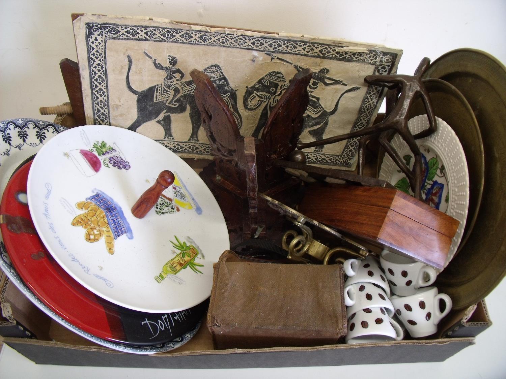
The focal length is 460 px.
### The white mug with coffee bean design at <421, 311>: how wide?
~7.6 centimetres

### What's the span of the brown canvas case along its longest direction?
~17.3 centimetres

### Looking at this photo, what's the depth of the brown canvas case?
~59.2 centimetres

